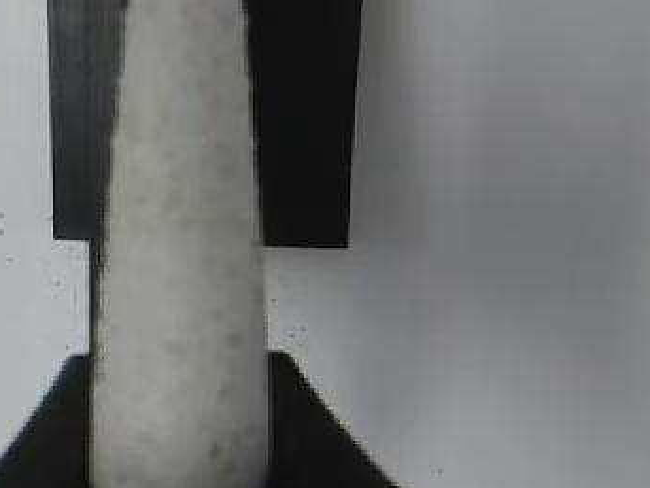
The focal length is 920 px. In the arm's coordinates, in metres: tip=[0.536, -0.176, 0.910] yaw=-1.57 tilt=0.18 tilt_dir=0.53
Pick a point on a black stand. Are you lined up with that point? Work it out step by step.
Black stand: pixel (305, 99)
Where the gripper would land: (181, 428)
Offset right in the picture ≈ 0.022 m
Offset up in the picture ≈ 0.027 m
Picture right, in the arm's axes = (cos(yaw), sin(yaw)) = (cos(-1.57), sin(-1.57)) = (0.001, -1.000)
Picture up, in the arm's axes = (-sin(yaw), cos(yaw)) = (1.000, 0.001)
Move = offset right × picture right + offset up × picture up = 0.022 × (0.001, -1.000) + 0.027 × (1.000, 0.001) = (0.027, -0.022) m
Goal = tip + move = (0.536, -0.176) + (0.027, -0.022) = (0.563, -0.198) m
Length of the move = √(0.027² + (-0.022)²) = 0.035 m
Lined up (within 0.02 m)? 0.035 ≥ 0.02, so no
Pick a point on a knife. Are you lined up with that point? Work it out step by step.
Knife: pixel (172, 176)
Where the gripper would land: (181, 428)
Offset right in the picture ≈ 0.001 m
Offset up in the picture ≈ 0.037 m
Picture right, in the arm's axes = (cos(yaw), sin(yaw)) = (cos(-1.57), sin(-1.57)) = (0.001, -1.000)
Picture up, in the arm's axes = (-sin(yaw), cos(yaw)) = (1.000, 0.001)
Move = offset right × picture right + offset up × picture up = 0.001 × (0.001, -1.000) + 0.037 × (1.000, 0.001) = (0.037, -0.001) m
Goal = tip + move = (0.536, -0.176) + (0.037, -0.001) = (0.573, -0.177) m
Length of the move = √(0.037² + (-0.001)²) = 0.037 m
Lined up (within 0.02 m)? 0.037 ≥ 0.02, so no
